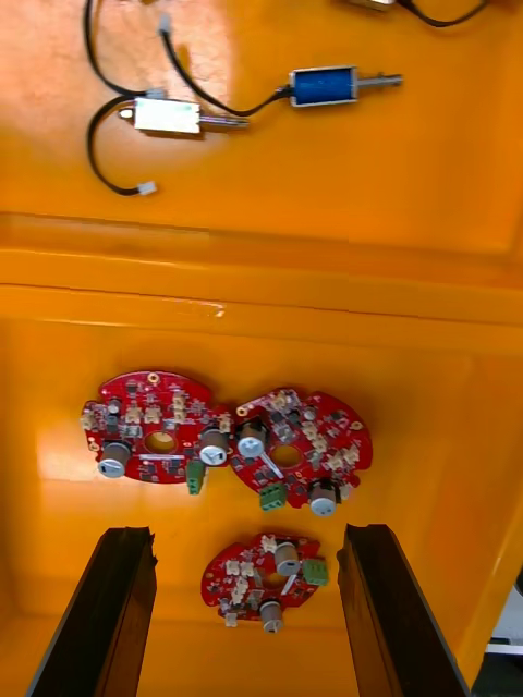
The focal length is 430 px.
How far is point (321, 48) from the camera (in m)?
0.20
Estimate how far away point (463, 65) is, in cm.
20.3
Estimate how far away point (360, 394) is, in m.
0.26
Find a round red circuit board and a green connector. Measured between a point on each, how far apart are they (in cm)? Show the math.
Round red circuit board: pixel (239, 579), depth ≈ 30.0 cm
Green connector: pixel (271, 497), depth ≈ 27.8 cm
Gap in the image plane ≈ 7.1 cm
Depth gap = 30.0 − 27.8 = 2.2 cm
Distance = √(gap in the image plane² + depth gap²) = √(7.1² + 2.2²) = 7.4 cm
